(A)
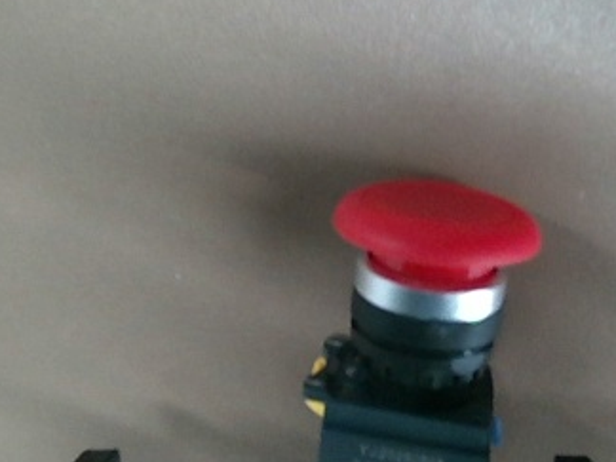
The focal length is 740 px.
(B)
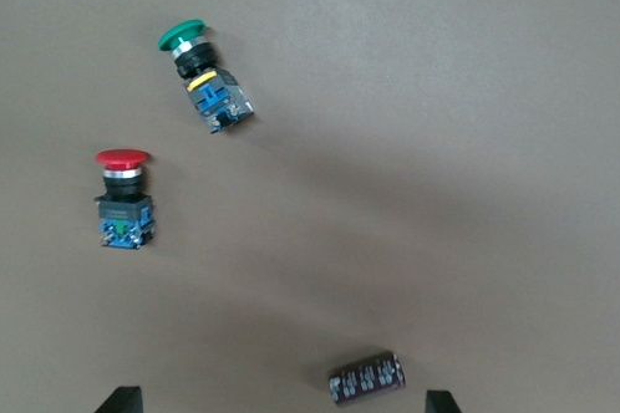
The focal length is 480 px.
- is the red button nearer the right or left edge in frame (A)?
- right
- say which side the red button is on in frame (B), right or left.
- left
